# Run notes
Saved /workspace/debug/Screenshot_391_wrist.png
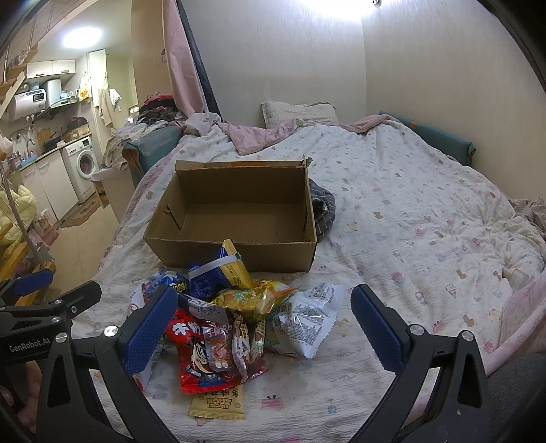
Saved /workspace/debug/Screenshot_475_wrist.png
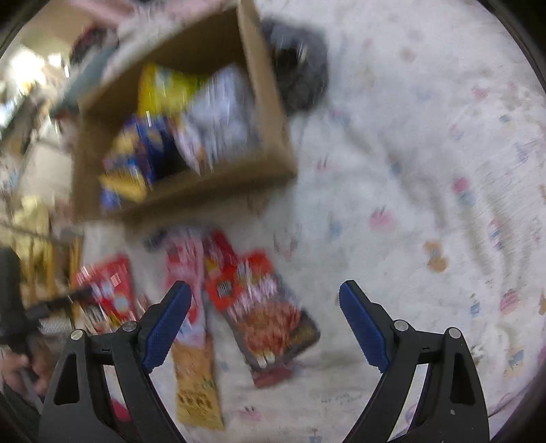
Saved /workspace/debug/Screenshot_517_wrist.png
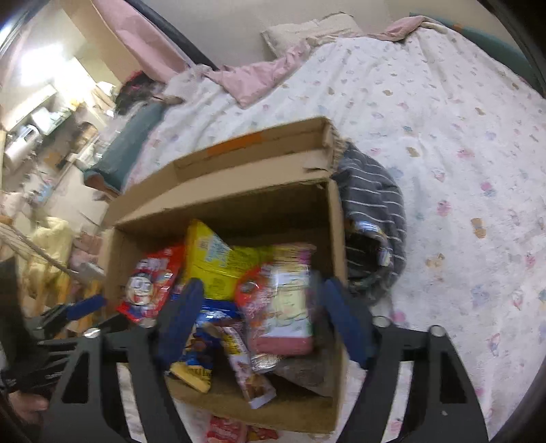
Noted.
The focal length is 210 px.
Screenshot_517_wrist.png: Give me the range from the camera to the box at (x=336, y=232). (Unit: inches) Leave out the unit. 5.0
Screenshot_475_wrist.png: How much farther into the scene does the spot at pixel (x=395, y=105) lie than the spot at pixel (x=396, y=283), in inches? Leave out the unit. 0.9
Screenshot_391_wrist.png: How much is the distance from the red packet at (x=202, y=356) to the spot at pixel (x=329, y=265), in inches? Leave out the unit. 10.2
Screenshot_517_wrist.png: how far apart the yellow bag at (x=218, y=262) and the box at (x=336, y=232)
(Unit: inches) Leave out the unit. 4.6
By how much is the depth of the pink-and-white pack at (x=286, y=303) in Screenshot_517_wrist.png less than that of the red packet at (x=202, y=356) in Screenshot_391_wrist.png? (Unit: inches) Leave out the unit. 1.9
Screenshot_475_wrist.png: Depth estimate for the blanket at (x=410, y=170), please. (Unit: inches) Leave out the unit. 5.7
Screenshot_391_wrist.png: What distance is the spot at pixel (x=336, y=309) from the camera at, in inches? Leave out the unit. 8.7
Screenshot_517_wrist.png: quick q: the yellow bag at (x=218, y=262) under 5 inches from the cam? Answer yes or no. no
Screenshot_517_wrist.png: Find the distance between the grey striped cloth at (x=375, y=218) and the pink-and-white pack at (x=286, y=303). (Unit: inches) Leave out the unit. 4.8
